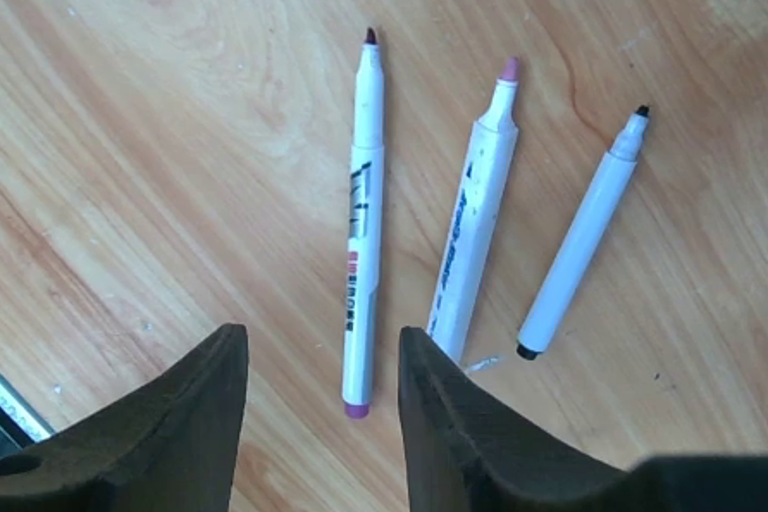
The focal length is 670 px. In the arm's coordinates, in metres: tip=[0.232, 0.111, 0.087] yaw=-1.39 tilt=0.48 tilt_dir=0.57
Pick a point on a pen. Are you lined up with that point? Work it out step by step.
Pen: at (367, 149)
Going straight down, the gripper lands at: (369, 232)
Gap right in the picture ≈ -0.001 m
Gap up in the picture ≈ 0.027 m
Picture right, in the arm's axes = (cos(yaw), sin(yaw)) = (cos(-1.39), sin(-1.39)) = (0.180, -0.984)
Picture up, in the arm's axes = (-sin(yaw), cos(yaw)) = (0.984, 0.180)
Move = gap right × picture right + gap up × picture up = -0.001 × (0.180, -0.984) + 0.027 × (0.984, 0.180) = (0.026, 0.006) m
Goal = tip + move = (0.232, 0.111) + (0.026, 0.006) = (0.258, 0.117) m
Length of the move = √(0.026² + 0.006²) = 0.027 m
Lined up (within 0.02 m)? 0.027 ≥ 0.02, so no
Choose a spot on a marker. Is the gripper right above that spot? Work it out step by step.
Marker: at (617, 166)
Going straight down, the gripper lands at: (369, 232)
Gap right in the picture ≈ 0.069 m
Gap up in the picture ≈ 0.026 m
Picture right, in the arm's axes = (cos(yaw), sin(yaw)) = (cos(-1.39), sin(-1.39)) = (0.180, -0.984)
Picture up, in the arm's axes = (-sin(yaw), cos(yaw)) = (0.984, 0.180)
Move = gap right × picture right + gap up × picture up = 0.069 × (0.180, -0.984) + 0.026 × (0.984, 0.180) = (0.038, -0.063) m
Goal = tip + move = (0.232, 0.111) + (0.038, -0.063) = (0.270, 0.048) m
Length of the move = √(0.038² + (-0.063)²) = 0.074 m
Lined up (within 0.02 m)? 0.074 ≥ 0.02, so no
